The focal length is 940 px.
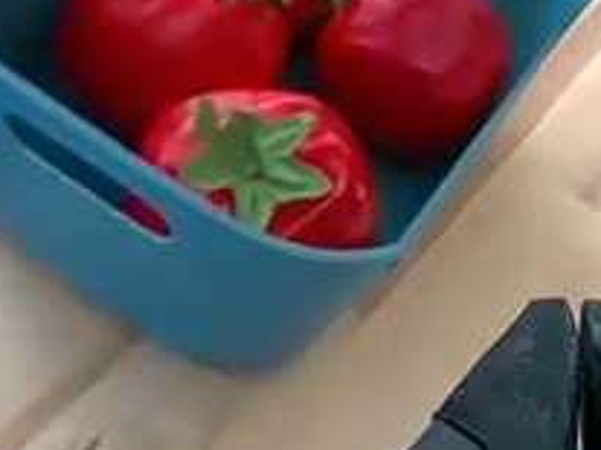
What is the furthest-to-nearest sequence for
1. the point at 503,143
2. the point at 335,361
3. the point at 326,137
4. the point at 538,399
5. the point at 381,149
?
the point at 503,143 → the point at 381,149 → the point at 335,361 → the point at 326,137 → the point at 538,399

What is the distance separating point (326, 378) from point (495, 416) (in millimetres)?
217

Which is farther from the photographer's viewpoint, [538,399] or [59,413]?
[59,413]

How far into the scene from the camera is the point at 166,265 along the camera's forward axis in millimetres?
240

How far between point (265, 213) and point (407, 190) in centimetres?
10.2

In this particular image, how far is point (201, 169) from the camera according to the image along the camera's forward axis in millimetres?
238

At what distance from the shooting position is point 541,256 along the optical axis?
1.120 ft

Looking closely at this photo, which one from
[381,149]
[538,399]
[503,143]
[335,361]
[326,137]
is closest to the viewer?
[538,399]

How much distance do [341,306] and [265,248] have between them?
0.04 meters

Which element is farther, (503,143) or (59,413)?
(503,143)

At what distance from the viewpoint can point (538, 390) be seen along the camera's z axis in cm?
7.7

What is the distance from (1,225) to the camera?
0.926 feet

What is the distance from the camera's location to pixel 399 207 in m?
0.32

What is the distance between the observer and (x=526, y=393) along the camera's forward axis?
3.03 inches

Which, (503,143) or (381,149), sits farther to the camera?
(503,143)

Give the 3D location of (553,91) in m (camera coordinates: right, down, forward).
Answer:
(0.112, -0.059, 0.403)

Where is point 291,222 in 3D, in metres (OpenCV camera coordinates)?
(-0.001, -0.001, 0.242)

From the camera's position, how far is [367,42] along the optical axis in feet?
1.00

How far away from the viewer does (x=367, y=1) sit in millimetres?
309

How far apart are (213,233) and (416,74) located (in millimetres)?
115

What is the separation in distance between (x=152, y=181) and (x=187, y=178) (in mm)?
23

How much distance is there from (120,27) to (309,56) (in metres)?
0.08

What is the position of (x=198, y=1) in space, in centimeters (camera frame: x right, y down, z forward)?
(-2.7, -6.4, 27.5)
